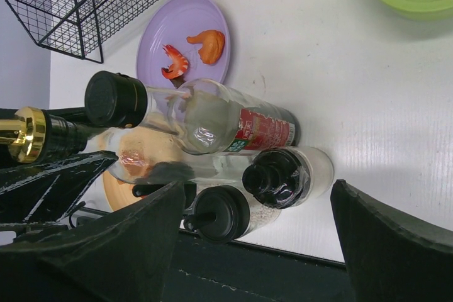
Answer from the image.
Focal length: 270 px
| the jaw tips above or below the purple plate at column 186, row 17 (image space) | below |
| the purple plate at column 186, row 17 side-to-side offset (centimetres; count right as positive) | -12.0 |
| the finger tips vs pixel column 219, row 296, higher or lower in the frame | higher |
